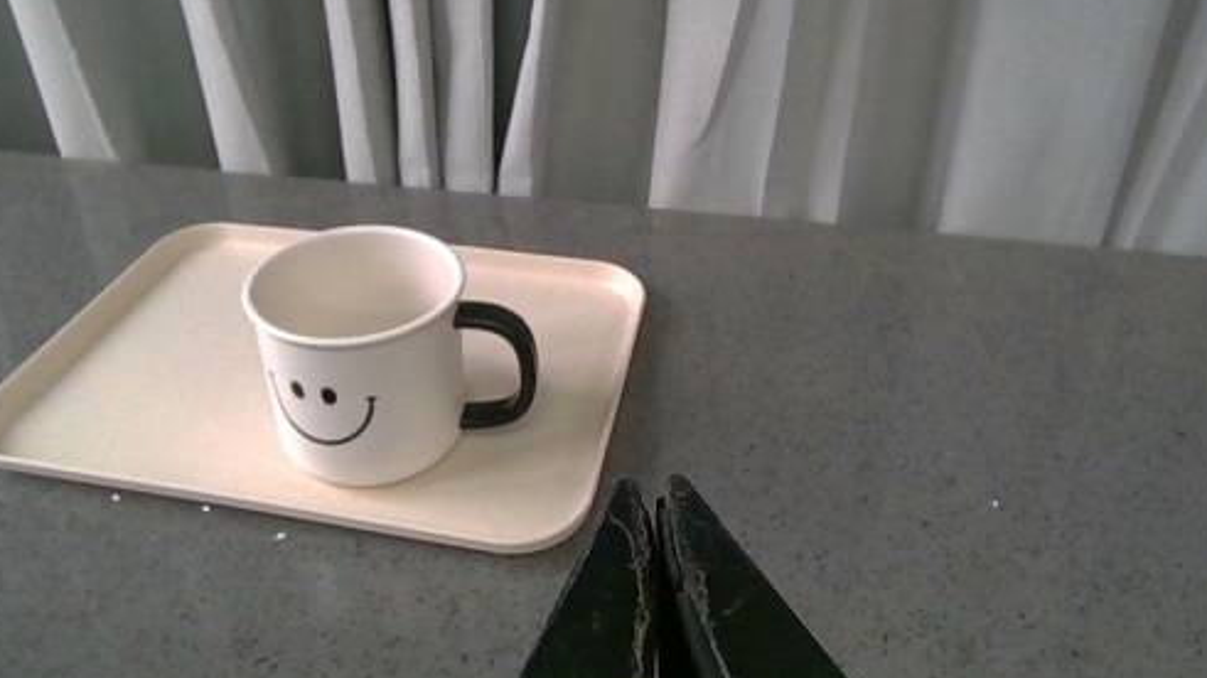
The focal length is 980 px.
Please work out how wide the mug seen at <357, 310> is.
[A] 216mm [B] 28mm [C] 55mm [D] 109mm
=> [D] 109mm
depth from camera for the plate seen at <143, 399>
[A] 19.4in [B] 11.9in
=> [A] 19.4in
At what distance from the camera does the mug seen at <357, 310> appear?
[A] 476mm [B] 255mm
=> [A] 476mm
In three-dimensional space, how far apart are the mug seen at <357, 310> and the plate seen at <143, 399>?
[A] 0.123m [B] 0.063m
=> [A] 0.123m
